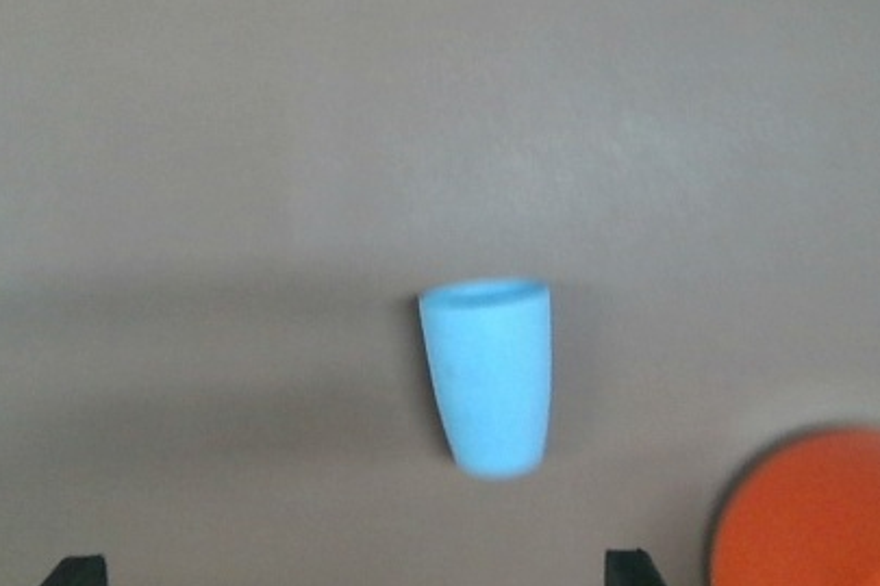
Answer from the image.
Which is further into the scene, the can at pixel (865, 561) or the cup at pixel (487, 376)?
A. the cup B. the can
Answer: A
